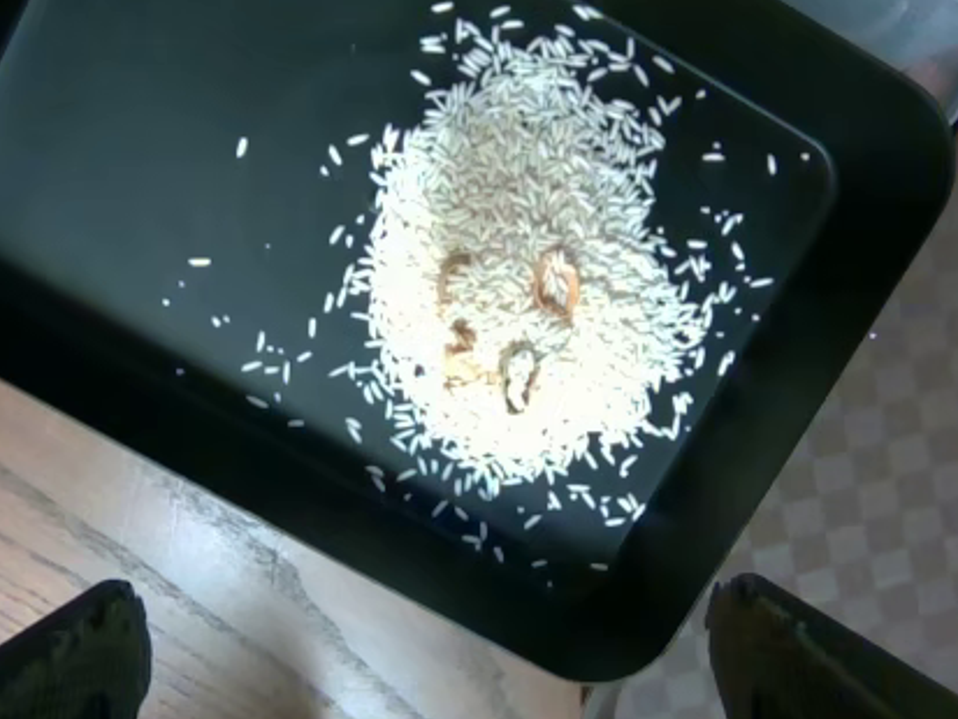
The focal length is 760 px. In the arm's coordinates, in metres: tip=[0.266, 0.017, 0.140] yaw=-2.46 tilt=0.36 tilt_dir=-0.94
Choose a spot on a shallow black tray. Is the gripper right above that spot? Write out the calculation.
Shallow black tray: pixel (8, 233)
Spot straight below the gripper: (411, 410)
Offset right in the picture ≈ -0.130 m
Offset up in the picture ≈ 0.056 m
Picture right, in the arm's axes = (cos(yaw), sin(yaw)) = (cos(-2.46), sin(-2.46)) = (-0.777, -0.630)
Picture up, in the arm's axes = (-sin(yaw), cos(yaw)) = (0.630, -0.777)
Move = offset right · picture right + offset up · picture up = -0.130 · (-0.777, -0.630) + 0.056 · (0.630, -0.777) = (0.136, 0.038) m
New position = tip + move = (0.266, 0.017) + (0.136, 0.038) = (0.402, 0.055) m
Length of the move = √(0.136² + 0.038²) = 0.141 m
Lined up (within 0.02 m)? 0.141 ≥ 0.02, so no
